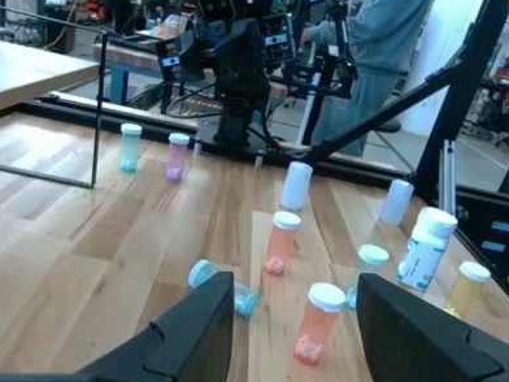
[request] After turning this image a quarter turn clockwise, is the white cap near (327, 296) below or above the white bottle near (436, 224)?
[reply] above
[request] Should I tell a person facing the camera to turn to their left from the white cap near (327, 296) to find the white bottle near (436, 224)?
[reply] yes
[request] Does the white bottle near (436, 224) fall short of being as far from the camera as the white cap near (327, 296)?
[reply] no
